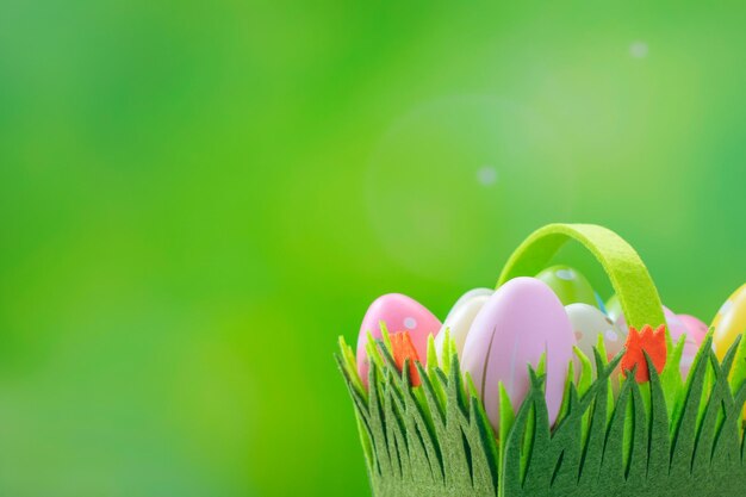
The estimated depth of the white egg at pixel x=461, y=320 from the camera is 0.557 metres.
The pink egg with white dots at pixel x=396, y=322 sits 0.593 metres from the camera.
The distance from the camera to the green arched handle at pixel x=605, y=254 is 0.544 metres.
